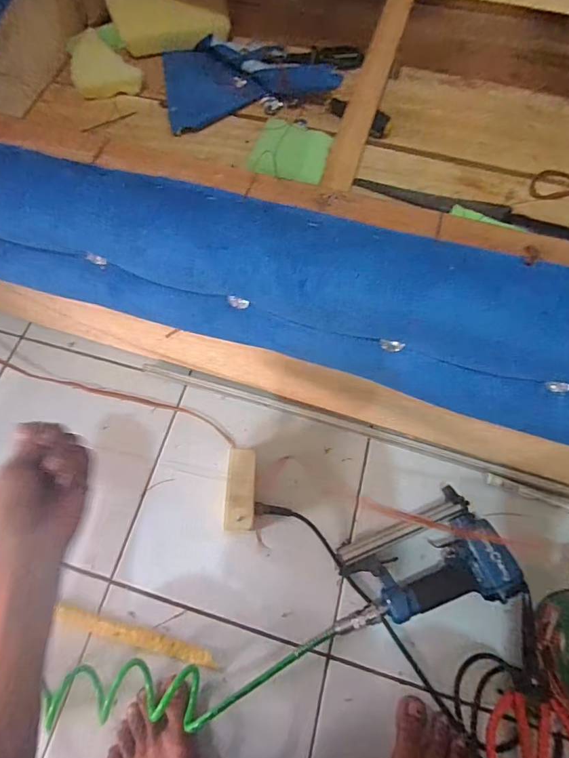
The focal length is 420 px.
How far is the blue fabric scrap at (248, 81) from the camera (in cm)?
63.8
